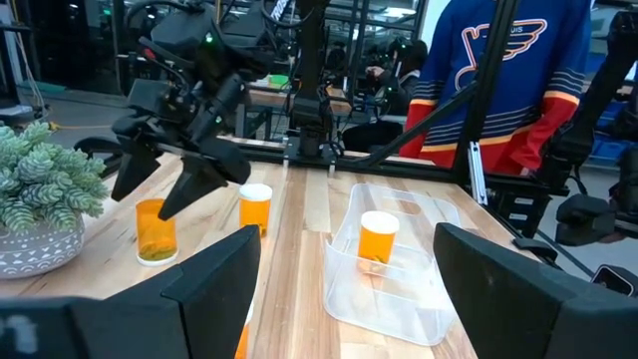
Which side of the plant, left or right as the camera sees it, would you poke so that it slides farther from the white cap at 380,222?
right

Quick one, camera's view: which side of the plant is farther from the gripper, right or left?
left

